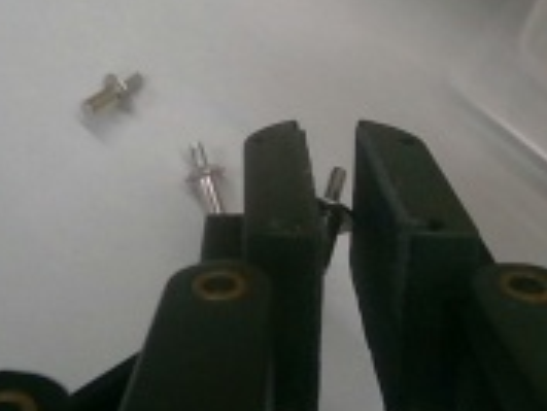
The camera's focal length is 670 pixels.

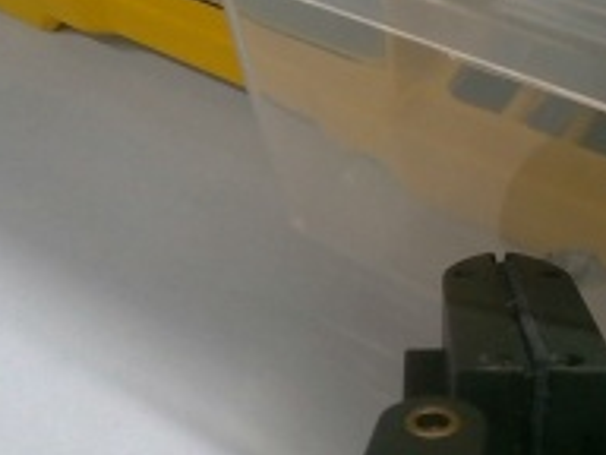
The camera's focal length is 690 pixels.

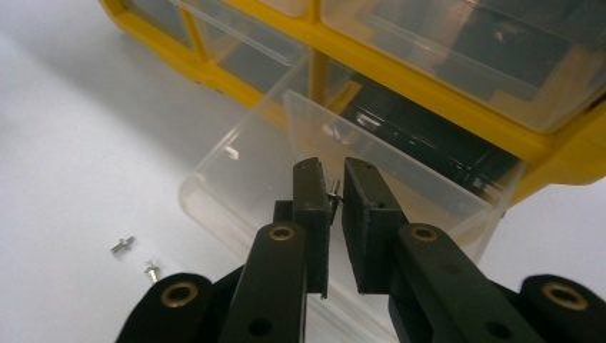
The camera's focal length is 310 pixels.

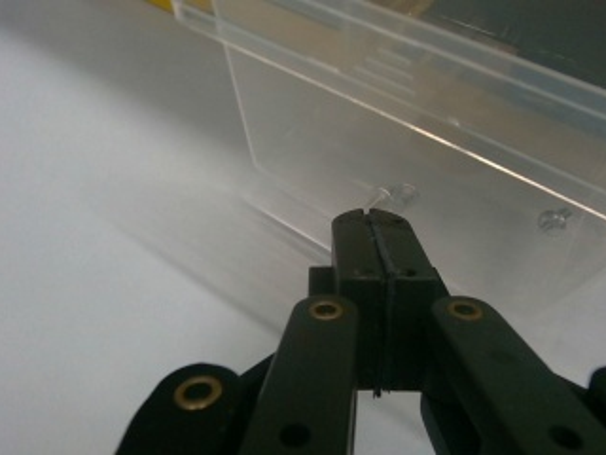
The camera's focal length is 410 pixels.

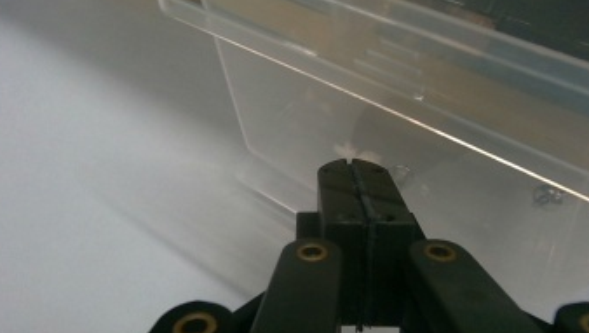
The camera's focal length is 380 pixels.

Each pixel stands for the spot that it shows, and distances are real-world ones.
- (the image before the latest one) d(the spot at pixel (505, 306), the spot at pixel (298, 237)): 3 inches
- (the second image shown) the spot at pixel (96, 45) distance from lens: 10 inches
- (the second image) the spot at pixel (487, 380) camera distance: 3 inches
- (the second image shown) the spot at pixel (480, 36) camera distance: 4 inches
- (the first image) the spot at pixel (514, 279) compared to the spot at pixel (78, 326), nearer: the spot at pixel (514, 279)
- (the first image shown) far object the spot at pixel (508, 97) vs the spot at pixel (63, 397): the spot at pixel (508, 97)
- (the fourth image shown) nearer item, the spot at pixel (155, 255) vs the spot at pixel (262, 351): the spot at pixel (262, 351)
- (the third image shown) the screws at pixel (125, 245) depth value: 9 inches
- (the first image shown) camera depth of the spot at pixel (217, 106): 6 inches
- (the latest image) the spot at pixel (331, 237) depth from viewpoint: 3 inches
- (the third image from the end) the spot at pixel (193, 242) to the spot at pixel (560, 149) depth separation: 5 inches
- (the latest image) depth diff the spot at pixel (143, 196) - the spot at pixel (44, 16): -3 inches
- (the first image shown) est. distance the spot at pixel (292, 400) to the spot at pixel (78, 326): 3 inches
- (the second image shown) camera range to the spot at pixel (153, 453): 6 inches
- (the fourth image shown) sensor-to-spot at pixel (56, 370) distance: 6 inches
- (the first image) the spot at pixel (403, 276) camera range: 3 inches
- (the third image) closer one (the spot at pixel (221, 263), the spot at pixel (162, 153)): the spot at pixel (221, 263)
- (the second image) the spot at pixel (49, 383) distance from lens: 6 inches
